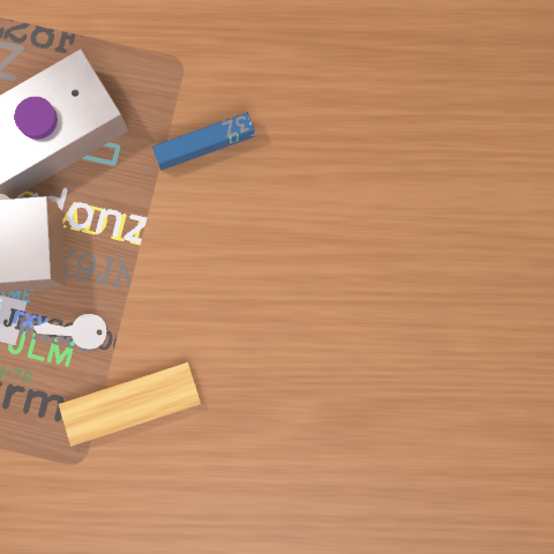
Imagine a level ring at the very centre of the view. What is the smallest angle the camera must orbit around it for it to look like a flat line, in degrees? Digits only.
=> 82
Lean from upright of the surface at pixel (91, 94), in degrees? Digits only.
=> 90
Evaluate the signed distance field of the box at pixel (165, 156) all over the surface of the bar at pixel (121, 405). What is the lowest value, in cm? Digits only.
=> 13
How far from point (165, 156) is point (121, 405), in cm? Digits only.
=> 17
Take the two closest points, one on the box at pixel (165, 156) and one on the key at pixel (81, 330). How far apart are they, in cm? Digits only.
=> 11
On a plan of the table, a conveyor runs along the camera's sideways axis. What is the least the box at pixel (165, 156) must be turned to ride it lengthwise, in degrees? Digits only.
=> 21
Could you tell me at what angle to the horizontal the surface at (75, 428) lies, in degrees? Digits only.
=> 0
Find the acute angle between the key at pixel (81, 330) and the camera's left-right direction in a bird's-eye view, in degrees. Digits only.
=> 13
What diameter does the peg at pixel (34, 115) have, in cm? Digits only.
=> 3
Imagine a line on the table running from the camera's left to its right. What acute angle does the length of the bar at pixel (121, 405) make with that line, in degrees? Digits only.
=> 18
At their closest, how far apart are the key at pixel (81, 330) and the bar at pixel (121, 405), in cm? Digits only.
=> 3
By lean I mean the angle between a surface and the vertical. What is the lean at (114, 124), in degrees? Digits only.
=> 1
